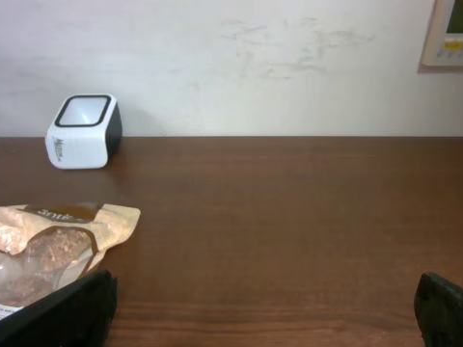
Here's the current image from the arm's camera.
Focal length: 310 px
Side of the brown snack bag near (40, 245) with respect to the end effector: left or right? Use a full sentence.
The brown snack bag is positioned to the gripper's left.
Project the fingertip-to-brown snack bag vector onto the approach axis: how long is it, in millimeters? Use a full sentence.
The gripper's remaining advance to be level with the brown snack bag is 169mm.
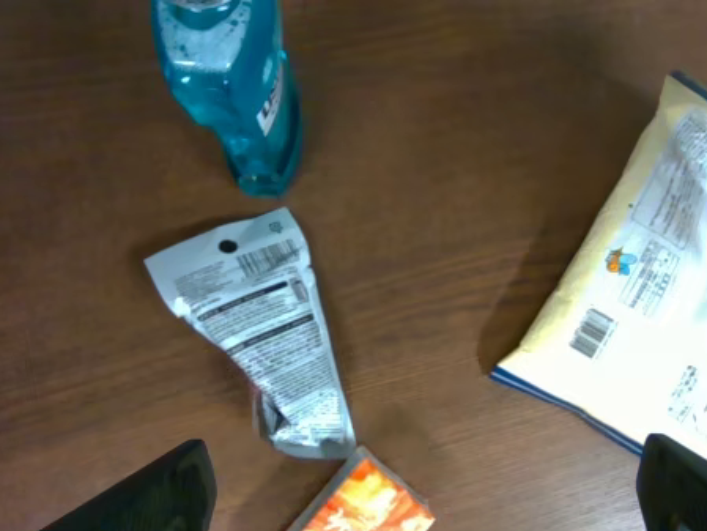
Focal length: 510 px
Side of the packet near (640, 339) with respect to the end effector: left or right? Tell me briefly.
The packet near (640, 339) is positioned to the gripper's right.
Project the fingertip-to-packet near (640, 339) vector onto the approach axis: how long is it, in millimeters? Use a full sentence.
The gripper's remaining advance to be level with the packet near (640, 339) is 178mm.
